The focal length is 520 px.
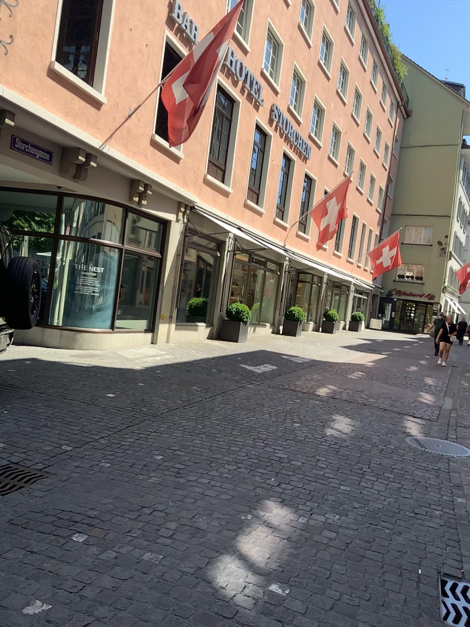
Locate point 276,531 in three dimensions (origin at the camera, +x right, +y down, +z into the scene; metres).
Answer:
(0.24, 1.31, 3.13)

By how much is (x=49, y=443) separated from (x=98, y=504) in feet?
4.32

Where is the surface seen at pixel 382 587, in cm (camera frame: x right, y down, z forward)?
(75, 142, 270)

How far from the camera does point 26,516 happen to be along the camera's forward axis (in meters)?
2.94

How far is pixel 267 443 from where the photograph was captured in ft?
16.2

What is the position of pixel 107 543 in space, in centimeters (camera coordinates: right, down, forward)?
(-66, 120, 271)

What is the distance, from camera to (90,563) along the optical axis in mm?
2500

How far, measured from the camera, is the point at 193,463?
4.17m

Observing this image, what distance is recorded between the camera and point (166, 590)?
2.36 meters

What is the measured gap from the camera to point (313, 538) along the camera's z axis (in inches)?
123

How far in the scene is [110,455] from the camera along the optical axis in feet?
13.6

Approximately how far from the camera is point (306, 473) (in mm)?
4266

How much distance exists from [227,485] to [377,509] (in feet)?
3.54

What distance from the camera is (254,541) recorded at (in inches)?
117
